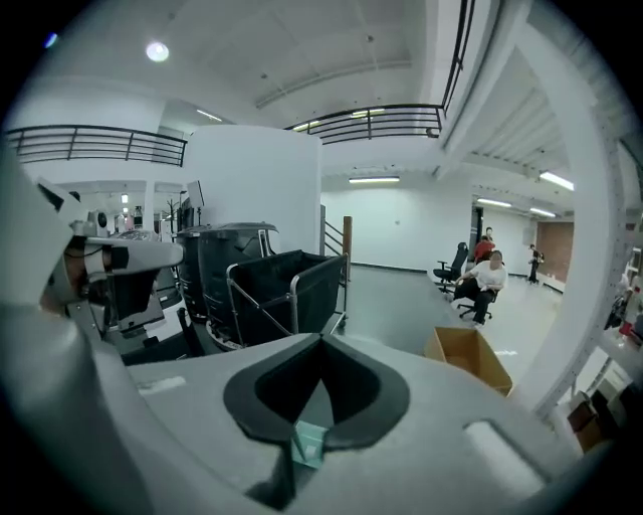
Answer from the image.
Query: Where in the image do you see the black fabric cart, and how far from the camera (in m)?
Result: column 281, row 286, 0.70 m
